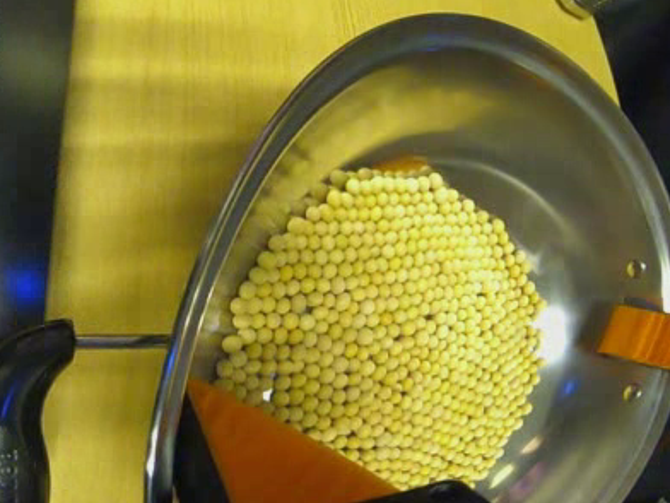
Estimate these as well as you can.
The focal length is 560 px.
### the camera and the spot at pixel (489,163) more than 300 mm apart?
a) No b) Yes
a

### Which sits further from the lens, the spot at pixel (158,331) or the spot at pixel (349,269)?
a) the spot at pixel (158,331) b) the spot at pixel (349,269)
a

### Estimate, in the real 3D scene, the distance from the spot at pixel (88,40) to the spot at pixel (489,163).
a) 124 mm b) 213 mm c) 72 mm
b

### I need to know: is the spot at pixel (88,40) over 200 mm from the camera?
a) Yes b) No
a

